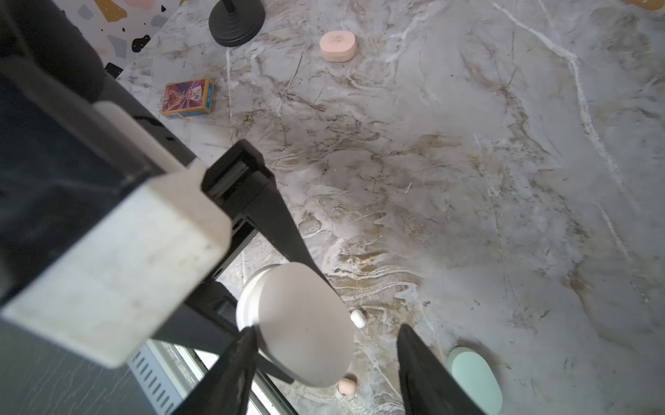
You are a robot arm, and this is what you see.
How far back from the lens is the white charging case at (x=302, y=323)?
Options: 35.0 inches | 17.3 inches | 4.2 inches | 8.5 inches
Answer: 4.2 inches
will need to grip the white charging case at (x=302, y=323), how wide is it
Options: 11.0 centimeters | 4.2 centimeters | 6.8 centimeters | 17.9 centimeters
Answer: 4.2 centimeters
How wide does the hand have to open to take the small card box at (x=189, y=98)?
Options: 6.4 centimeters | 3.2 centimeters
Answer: 6.4 centimeters
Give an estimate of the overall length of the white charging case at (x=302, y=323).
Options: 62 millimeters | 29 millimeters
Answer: 62 millimeters
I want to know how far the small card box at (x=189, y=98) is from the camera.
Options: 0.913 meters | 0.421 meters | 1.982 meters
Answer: 0.421 meters
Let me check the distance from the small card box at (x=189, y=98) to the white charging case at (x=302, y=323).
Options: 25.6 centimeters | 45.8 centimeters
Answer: 45.8 centimeters
